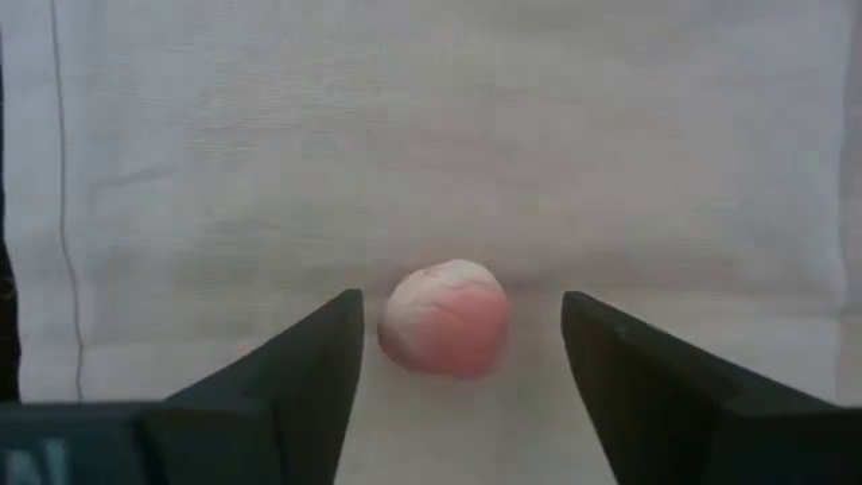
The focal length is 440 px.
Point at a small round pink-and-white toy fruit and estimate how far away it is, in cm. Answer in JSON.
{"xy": [447, 319], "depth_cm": 9.9}
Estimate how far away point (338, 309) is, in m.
0.091
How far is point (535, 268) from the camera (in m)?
0.122
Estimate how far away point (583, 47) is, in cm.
11.7
